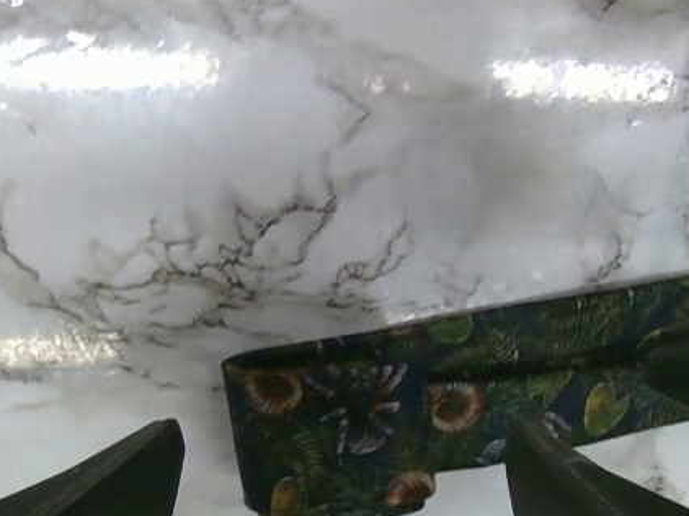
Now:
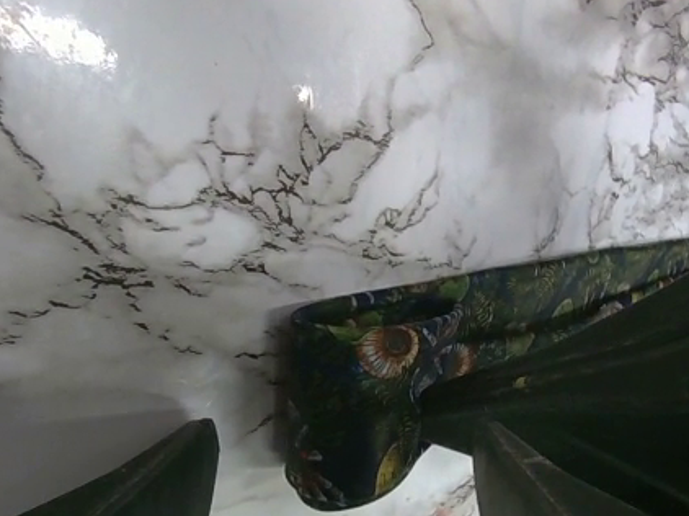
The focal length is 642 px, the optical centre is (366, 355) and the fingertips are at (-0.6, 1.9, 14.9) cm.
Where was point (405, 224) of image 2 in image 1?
[375, 274]
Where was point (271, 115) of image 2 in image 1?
[203, 208]
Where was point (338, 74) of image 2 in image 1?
[262, 164]
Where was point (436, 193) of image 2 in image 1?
[410, 242]
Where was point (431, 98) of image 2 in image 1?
[379, 160]
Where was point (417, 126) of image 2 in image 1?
[367, 187]
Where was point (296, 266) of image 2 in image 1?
[256, 319]
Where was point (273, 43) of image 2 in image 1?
[193, 156]
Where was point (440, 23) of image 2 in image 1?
[373, 94]
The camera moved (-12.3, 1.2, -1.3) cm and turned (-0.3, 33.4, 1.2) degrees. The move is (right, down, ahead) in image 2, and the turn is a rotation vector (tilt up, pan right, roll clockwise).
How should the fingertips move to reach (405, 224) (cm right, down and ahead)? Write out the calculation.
In image 1: (375, 274)
Lens distortion: small
Without the rotation = (375, 274) rotated by (0.3, -33.4, -1.2) degrees = (-47, 259)
Disparity in x = -47 − 405 = -452 px
Pixels from centre = -47 − 366 = -413 px
Depth = (focal length × move right − pixels from centre × move ahead) ÷ disparity = (642 × (-12.3) − (-413) × (-1.3)) ÷ (-452) = (-7896.6 − 536.9) ÷ (-452) = -8433.5 ÷ (-452) = 18.7 cm
Right of the camera = (x − centre x) × depth ÷ focal length = (405 − 366) × 18.7 ÷ 642 = 1.1 cm
Down from the camera = (y − centre y) × depth ÷ focal length = (224 − 355) × 18.7 ÷ 642 = -3.8 cm
From the fingertips = (right, down, depth) − fingertips = (1.1, -3.8, 18.7) − (-0.6, 1.9, 14.9) = (1.7, -5.7, 3.8) cm
Between the fingers? no
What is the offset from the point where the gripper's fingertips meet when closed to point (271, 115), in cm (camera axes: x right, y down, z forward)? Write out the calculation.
In image 1: (203, 208)
Lens distortion: small
Without the rotation = (203, 208) rotated by (0.3, -33.4, -1.2) degrees = (-345, 149)
Disparity in x = -345 − 271 = -616 px
Pixels from centre = -345 − 366 = -711 px
Depth = (focal length × move right − pixels from centre × move ahead) ÷ disparity = (642 × (-12.3) − (-711) × (-1.3)) ÷ (-616) = (-7896.6 − 924.3) ÷ (-616) = -8820.9 ÷ (-616) = 14.3 cm
Right of the camera = (x − centre x) × depth ÷ focal length = (271 − 366) × 14.3 ÷ 642 = -2.1 cm
Down from the camera = (y − centre y) × depth ÷ focal length = (115 − 355) × 14.3 ÷ 642 = -5.3 cm
From the fingertips = (right, down, depth) − fingertips = (-2.1, -5.3, 14.3) − (-0.6, 1.9, 14.9) = (-1.5, -7.2, -0.6) cm
Between the fingers? no
